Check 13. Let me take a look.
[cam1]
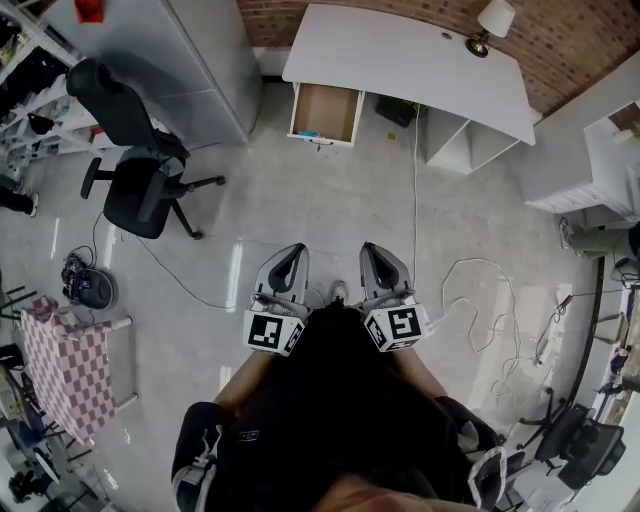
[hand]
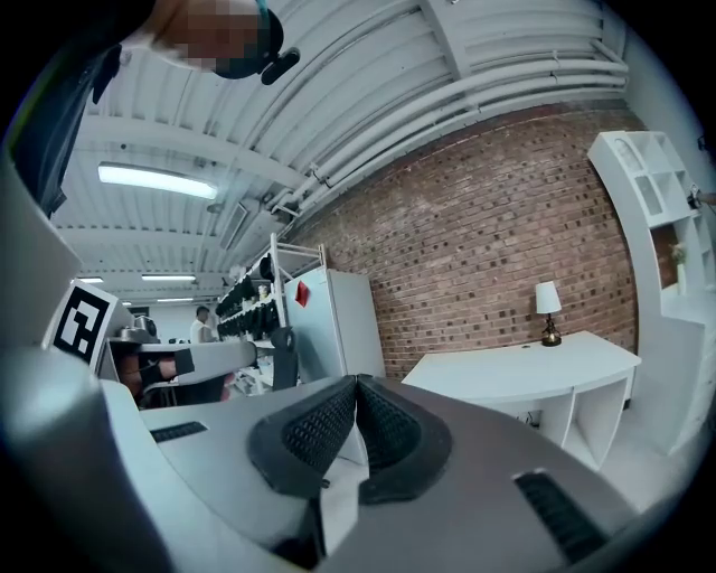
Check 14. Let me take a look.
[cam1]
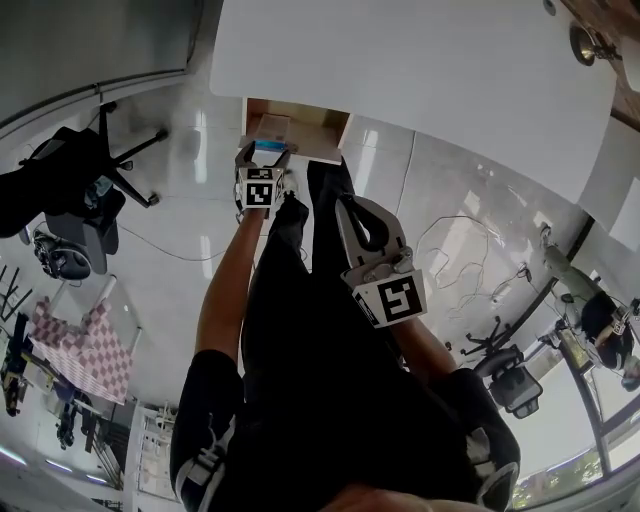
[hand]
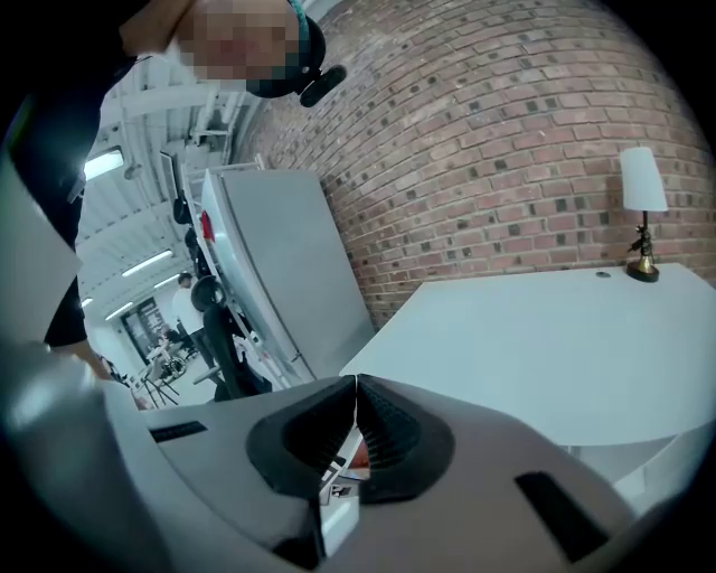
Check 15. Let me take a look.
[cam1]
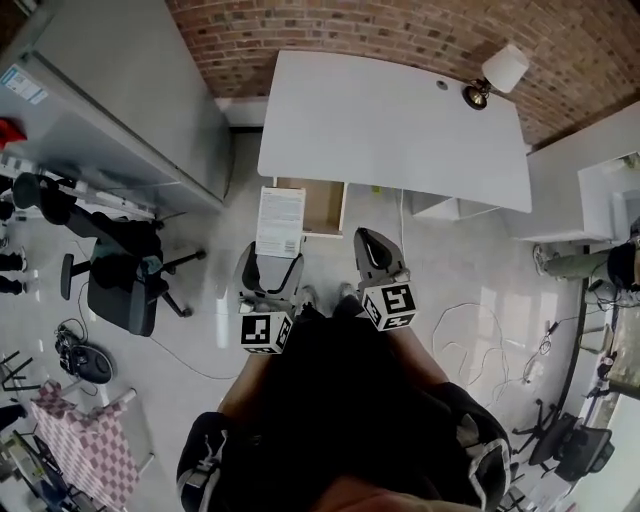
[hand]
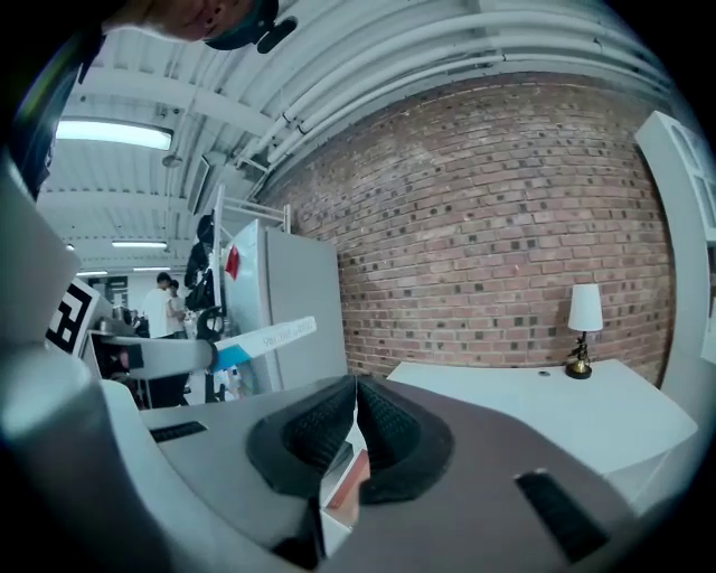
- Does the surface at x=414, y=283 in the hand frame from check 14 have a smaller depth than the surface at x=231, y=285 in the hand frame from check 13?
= yes
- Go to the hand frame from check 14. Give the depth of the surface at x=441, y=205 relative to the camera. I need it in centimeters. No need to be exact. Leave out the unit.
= 59
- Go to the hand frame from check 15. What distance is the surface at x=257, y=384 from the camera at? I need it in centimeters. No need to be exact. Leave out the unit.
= 70
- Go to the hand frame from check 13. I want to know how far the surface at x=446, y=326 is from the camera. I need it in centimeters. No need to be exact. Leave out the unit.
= 117
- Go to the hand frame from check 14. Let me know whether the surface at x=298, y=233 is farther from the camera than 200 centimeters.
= no
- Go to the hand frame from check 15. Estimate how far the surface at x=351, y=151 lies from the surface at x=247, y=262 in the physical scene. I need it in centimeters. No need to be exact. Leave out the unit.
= 108
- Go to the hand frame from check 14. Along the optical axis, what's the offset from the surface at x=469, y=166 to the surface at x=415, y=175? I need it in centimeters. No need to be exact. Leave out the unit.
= 13
